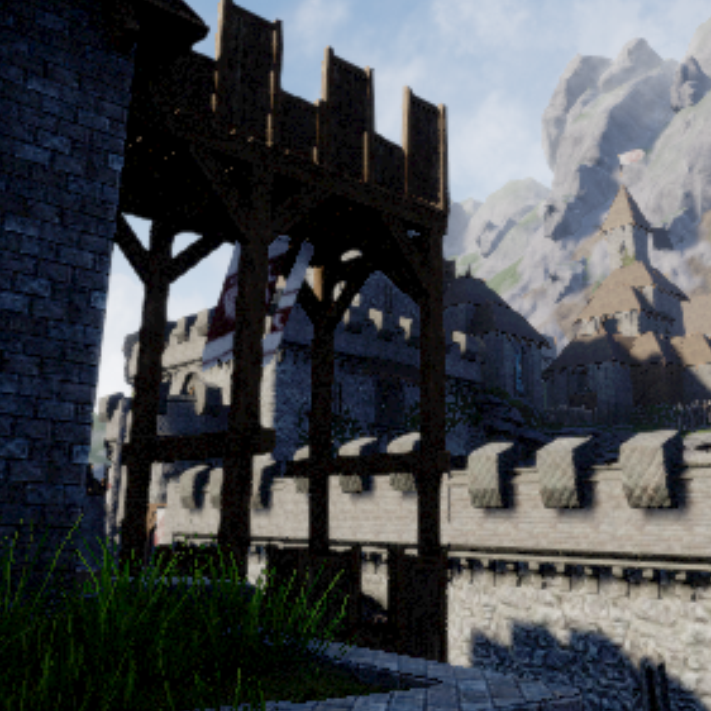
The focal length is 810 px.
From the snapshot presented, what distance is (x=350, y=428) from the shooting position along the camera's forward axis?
5515 cm

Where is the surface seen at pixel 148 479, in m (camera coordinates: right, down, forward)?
(-3.40, 1.95, 13.22)

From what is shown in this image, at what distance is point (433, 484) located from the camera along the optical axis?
535 inches

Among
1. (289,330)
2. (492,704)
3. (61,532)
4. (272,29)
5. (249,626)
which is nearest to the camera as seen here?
(492,704)

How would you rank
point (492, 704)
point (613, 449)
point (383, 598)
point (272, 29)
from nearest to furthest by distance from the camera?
1. point (492, 704)
2. point (272, 29)
3. point (383, 598)
4. point (613, 449)

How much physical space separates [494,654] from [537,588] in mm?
3028

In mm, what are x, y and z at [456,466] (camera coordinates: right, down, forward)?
(3712, 4034, 31453)

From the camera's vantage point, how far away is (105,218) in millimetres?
8022

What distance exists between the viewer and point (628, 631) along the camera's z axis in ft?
84.4

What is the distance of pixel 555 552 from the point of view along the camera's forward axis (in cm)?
2737

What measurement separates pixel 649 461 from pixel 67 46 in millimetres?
21358

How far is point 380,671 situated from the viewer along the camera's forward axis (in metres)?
4.96

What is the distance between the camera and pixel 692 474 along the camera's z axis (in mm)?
24317

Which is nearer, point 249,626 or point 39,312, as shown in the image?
point 249,626

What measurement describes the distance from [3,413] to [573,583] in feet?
77.0

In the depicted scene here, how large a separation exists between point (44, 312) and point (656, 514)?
71.0 ft

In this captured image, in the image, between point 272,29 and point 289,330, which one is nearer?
point 272,29

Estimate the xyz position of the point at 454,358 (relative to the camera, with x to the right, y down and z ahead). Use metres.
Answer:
(7.35, -0.11, 62.81)

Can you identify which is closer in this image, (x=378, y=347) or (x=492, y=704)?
(x=492, y=704)

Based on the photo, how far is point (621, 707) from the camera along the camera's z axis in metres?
25.6

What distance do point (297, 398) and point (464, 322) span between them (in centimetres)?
2241

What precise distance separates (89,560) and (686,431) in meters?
46.2

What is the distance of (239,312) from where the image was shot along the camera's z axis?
11490mm
